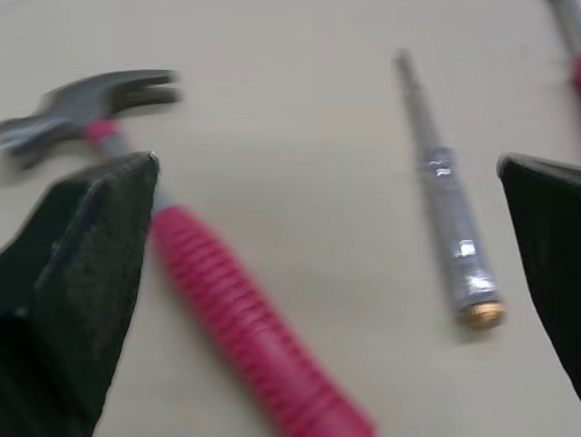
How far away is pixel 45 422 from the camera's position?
65 mm

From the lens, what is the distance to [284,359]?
0.491ft

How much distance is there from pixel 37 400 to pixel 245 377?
0.310ft

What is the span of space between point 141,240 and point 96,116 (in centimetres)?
14.3

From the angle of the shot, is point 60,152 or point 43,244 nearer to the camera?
point 43,244

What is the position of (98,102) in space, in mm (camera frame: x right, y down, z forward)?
(-86, -52, 216)

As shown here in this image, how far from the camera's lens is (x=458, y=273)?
6.79 inches

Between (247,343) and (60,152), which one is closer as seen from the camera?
(247,343)

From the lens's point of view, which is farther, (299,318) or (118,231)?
(299,318)

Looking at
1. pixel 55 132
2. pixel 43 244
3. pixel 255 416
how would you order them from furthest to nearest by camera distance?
pixel 55 132
pixel 255 416
pixel 43 244

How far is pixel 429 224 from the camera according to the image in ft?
0.610

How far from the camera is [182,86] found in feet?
0.793

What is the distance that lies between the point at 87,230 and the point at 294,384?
96 mm

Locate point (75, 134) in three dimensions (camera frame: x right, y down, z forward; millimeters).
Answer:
(-94, -37, 210)

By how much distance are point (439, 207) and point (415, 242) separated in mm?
20

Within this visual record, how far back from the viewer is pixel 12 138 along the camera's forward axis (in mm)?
202

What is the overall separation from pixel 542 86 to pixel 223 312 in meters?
0.190

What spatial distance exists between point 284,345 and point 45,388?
3.73 inches

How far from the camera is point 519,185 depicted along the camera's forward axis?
89 mm

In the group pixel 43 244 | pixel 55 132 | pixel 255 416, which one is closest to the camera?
pixel 43 244

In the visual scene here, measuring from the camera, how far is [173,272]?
173mm

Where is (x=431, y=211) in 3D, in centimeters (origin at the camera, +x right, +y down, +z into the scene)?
(5.7, -0.3, 19.0)

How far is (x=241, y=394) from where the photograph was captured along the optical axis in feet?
0.506
